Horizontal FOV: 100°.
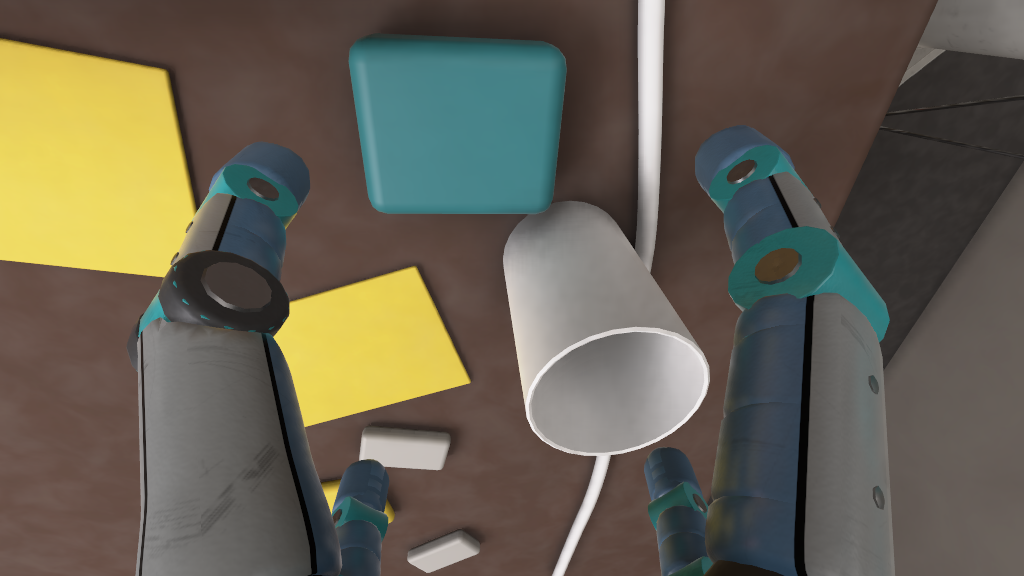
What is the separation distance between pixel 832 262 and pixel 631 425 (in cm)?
23.7

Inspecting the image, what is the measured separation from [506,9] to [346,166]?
0.469ft

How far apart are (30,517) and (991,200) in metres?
2.132

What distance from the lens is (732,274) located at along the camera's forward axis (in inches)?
2.59

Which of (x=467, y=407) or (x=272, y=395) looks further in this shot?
(x=467, y=407)

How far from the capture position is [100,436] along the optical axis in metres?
0.420

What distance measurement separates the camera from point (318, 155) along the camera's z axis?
29.3 cm

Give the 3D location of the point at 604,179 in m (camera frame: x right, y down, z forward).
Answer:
(0.068, -0.080, 0.322)

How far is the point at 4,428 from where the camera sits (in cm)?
40.3

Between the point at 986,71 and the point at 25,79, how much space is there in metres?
1.678

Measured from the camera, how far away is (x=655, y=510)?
0.130 metres

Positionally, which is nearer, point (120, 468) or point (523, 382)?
point (523, 382)

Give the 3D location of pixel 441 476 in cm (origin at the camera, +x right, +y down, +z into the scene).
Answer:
(-8.3, 22.1, 51.0)

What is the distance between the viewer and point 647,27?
25.6cm

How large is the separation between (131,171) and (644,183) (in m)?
0.343

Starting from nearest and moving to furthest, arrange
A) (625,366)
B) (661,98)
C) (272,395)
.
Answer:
1. (272,395)
2. (661,98)
3. (625,366)

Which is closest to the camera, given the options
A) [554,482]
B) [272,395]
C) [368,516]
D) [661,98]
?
[272,395]

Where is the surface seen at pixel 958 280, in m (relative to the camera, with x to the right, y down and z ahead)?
(1.411, -0.024, 1.375)

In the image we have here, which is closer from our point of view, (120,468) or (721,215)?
(721,215)

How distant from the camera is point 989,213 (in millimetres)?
1283

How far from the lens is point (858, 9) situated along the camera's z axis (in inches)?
10.80

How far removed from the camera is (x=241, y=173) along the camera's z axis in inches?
3.11

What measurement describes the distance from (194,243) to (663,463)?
139 millimetres
